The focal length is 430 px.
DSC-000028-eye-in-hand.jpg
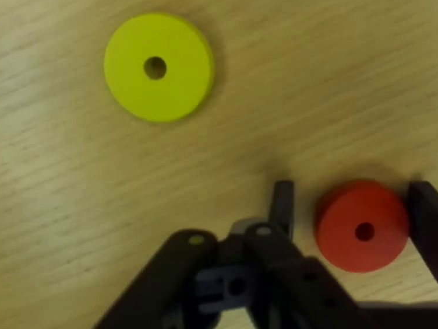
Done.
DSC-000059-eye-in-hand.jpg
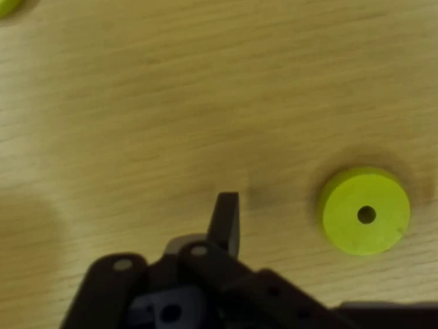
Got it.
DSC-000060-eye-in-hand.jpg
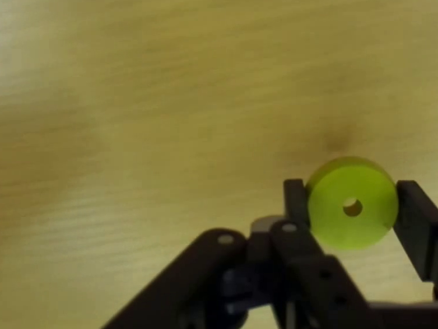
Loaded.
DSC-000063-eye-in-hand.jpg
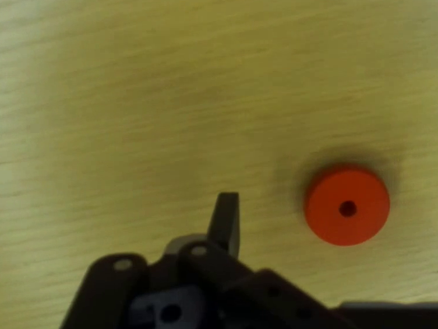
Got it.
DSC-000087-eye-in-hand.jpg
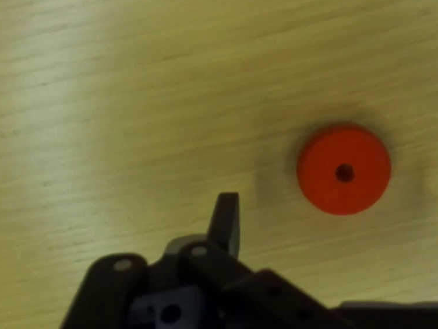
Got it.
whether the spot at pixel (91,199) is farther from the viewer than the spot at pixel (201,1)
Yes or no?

yes

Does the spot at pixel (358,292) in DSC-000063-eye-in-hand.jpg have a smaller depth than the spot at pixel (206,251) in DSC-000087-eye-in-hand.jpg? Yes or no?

no

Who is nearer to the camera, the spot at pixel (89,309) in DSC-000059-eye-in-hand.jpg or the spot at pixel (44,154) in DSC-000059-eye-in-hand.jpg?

the spot at pixel (89,309) in DSC-000059-eye-in-hand.jpg

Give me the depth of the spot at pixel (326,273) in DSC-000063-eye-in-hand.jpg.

7.9 in

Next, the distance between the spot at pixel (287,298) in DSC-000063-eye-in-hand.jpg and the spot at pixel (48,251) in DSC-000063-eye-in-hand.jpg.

5.9 in

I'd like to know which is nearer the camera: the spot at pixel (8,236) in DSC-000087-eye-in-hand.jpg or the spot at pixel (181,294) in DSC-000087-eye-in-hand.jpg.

the spot at pixel (181,294) in DSC-000087-eye-in-hand.jpg

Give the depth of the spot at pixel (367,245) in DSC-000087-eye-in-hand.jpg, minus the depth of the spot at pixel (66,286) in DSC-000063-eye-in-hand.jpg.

-1.2 in

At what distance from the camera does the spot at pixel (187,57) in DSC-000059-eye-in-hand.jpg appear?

6.2 in

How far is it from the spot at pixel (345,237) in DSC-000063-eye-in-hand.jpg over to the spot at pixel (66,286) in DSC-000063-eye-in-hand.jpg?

5.2 in

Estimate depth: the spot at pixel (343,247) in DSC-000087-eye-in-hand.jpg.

7.2 in

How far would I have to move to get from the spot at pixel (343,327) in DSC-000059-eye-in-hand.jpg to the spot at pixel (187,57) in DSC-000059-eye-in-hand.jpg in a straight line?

4.4 in

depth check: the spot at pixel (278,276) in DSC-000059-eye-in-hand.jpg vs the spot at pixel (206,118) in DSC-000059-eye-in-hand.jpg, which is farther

the spot at pixel (206,118) in DSC-000059-eye-in-hand.jpg

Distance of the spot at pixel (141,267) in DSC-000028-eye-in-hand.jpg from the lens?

7.1 in

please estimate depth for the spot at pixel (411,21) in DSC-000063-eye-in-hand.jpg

6.4 in

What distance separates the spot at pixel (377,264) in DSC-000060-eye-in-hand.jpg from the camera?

8.5 in

